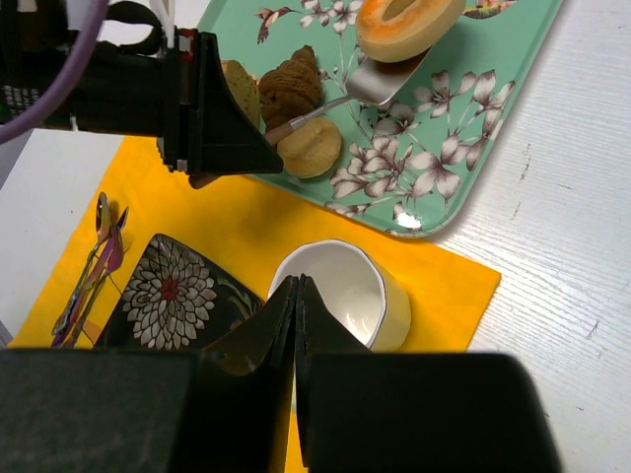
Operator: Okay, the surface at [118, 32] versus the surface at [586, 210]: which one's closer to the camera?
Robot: The surface at [586, 210]
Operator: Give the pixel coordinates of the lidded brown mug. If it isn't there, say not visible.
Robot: not visible
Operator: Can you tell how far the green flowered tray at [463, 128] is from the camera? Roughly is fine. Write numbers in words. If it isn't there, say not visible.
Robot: Fourteen inches
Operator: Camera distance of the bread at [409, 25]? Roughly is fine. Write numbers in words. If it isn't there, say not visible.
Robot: Twelve inches
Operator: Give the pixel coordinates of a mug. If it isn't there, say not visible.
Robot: [340, 291]
